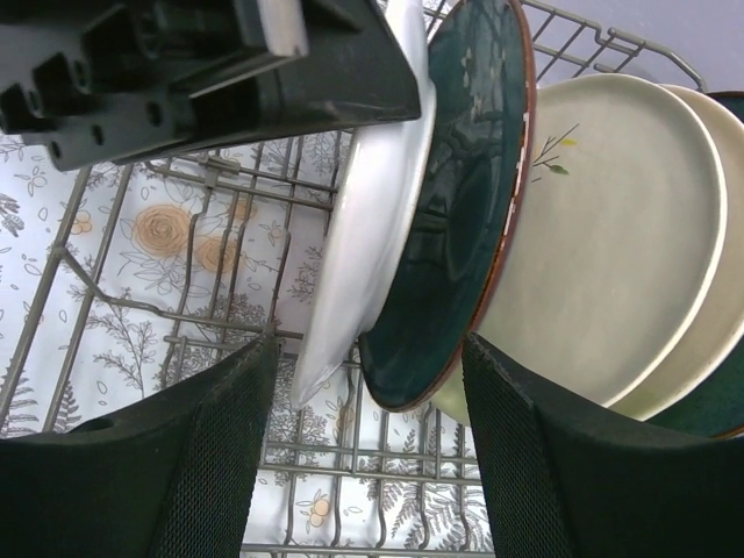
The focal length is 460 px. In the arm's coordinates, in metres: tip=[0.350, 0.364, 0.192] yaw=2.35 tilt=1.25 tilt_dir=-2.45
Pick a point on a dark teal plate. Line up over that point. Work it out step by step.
Dark teal plate: at (481, 63)
Where the gripper would land: (304, 401)
Error right in the image: about 0.042 m
Error up in the image: about 0.116 m
Image right, in the arm's axes = (cos(yaw), sin(yaw)) = (cos(2.35), sin(2.35)) = (-0.703, 0.711)
Image up, in the arm's axes = (-sin(yaw), cos(yaw)) = (-0.711, -0.703)
Move = error right * image right + error up * image up = 0.042 * (-0.703, 0.711) + 0.116 * (-0.711, -0.703) = (-0.112, -0.052) m
New position = tip + move = (0.350, 0.364) + (-0.112, -0.052) = (0.238, 0.312) m
Length of the move = sqrt((-0.112)^2 + (-0.052)^2) = 0.123 m
Lined up before the move (within 0.02 m)? 0.123 >= 0.02, so no
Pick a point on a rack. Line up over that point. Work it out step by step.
Rack: at (414, 477)
Where the gripper would land: (304, 401)
Error right in the image: about 0.077 m
Error up in the image: about -0.046 m
Image right, in the arm's axes = (cos(yaw), sin(yaw)) = (cos(2.35), sin(2.35)) = (-0.703, 0.711)
Image up, in the arm's axes = (-sin(yaw), cos(yaw)) = (-0.711, -0.703)
Move = error right * image right + error up * image up = 0.077 * (-0.703, 0.711) + (-0.046) * (-0.711, -0.703) = (-0.021, 0.087) m
New position = tip + move = (0.350, 0.364) + (-0.021, 0.087) = (0.329, 0.451) m
Length of the move = sqrt((-0.021)^2 + 0.087^2) = 0.089 m
Lined up before the move (within 0.02 m)? 0.089 >= 0.02, so no
